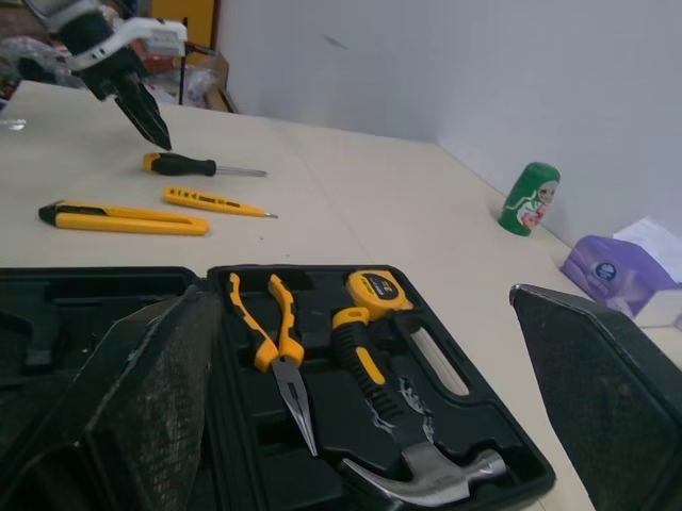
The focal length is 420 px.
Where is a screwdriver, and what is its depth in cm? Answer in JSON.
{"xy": [166, 164], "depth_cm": 50.9}
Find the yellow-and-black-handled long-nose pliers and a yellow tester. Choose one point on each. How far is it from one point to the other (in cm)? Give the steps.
Yellow-and-black-handled long-nose pliers: at (285, 359), depth ~ 29.1 cm
Yellow tester: at (375, 290), depth ~ 37.6 cm
Difference across the image ~ 8.1 cm
Depth difference = 37.6 - 29.1 = 8.5 cm
Distance = sqrt(difference across the image**2 + depth difference**2) = sqrt(8.1**2 + 8.5**2) = 11.7 cm
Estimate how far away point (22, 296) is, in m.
0.28
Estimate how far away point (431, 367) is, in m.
0.32
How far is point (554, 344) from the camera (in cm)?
8.1
